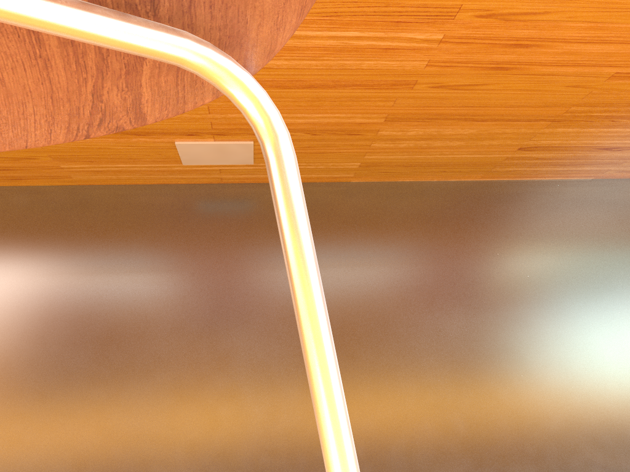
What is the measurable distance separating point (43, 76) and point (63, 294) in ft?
2.69

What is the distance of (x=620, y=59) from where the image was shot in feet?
2.07

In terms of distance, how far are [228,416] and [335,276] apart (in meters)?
0.31

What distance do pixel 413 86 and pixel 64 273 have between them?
67 centimetres

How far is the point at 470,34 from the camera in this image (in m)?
0.57

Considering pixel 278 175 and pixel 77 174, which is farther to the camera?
pixel 77 174

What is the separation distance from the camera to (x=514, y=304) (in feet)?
3.35

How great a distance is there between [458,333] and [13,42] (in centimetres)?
92

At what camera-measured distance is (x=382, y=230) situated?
1.02m

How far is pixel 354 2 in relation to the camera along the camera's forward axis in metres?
0.50

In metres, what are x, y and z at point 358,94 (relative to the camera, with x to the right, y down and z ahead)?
(0.06, -0.18, 0.69)

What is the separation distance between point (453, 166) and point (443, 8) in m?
0.49

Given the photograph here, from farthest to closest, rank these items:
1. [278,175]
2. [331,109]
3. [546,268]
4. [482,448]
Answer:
[546,268], [482,448], [331,109], [278,175]

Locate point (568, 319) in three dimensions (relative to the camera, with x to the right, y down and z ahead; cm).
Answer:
(48, 16, 103)

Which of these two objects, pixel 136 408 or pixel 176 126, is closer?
pixel 176 126

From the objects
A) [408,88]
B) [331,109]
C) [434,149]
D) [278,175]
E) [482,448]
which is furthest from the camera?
[482,448]

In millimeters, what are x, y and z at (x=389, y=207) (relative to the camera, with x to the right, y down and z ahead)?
(142, -54, 1037)

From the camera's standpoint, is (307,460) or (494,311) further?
(494,311)

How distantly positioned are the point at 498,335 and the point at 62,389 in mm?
767

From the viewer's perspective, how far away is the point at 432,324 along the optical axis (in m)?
1.00

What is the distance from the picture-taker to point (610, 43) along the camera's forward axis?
0.60 metres

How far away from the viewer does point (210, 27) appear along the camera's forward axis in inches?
8.0

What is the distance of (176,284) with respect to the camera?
3.16 ft
